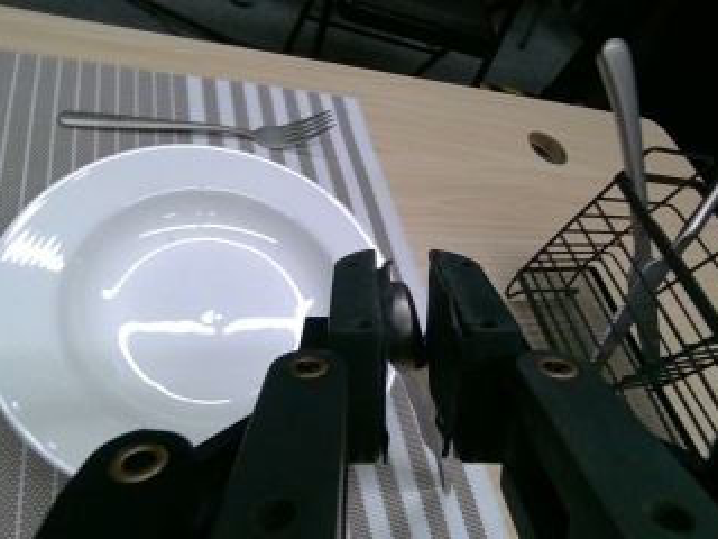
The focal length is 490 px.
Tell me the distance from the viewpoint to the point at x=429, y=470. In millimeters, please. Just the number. 282
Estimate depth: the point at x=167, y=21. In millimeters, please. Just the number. 1441
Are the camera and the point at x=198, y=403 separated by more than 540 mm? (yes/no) No
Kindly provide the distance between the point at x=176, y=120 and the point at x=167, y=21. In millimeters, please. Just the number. 1317
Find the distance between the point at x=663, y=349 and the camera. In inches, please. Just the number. 15.8
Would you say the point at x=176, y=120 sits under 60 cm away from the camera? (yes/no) Yes
